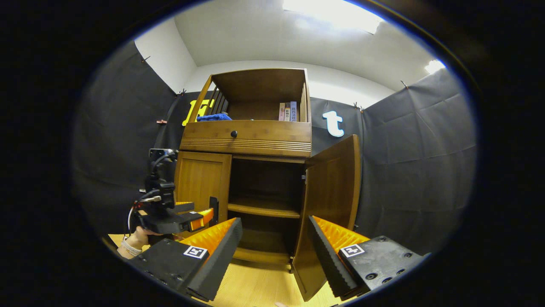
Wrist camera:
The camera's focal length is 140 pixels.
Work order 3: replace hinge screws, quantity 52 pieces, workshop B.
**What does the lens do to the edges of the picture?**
Fisheye distortion with dark, rounded corners

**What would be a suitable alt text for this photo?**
A fisheye view from a robotic gripper facing a piece of wooden furniture in a room with dark curtained walls.

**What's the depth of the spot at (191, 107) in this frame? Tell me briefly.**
41.4 inches.

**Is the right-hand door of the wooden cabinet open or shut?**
Open

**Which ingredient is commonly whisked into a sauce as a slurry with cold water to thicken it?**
Cornstarch

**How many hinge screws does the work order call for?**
The work order calls for 52 pieces.

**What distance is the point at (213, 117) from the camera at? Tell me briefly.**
23.1 inches from the camera.

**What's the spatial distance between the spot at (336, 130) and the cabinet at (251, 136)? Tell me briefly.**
Close to 31.6 inches.

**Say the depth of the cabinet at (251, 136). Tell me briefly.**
Roughly 19.6 inches from the viewpoint.

